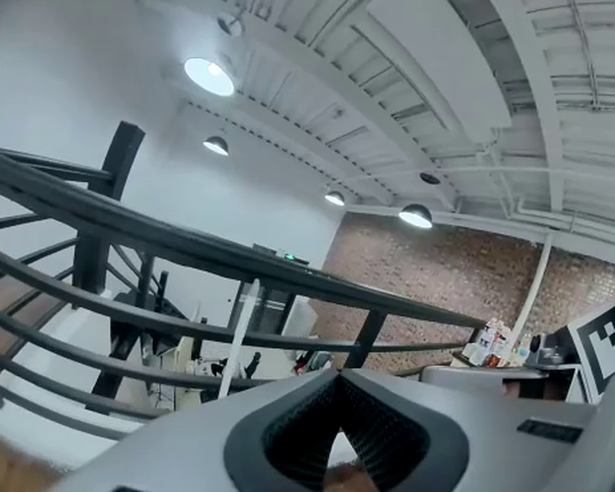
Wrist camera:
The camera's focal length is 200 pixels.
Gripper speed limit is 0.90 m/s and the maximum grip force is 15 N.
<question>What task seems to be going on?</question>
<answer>Unclear; no object is being handled</answer>
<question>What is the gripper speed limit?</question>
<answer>0.90 m/s</answer>
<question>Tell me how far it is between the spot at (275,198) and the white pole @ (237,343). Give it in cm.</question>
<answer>Approximately 595 cm.</answer>
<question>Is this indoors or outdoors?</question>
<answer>Indoors</answer>
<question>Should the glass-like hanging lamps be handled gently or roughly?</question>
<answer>Gently</answer>
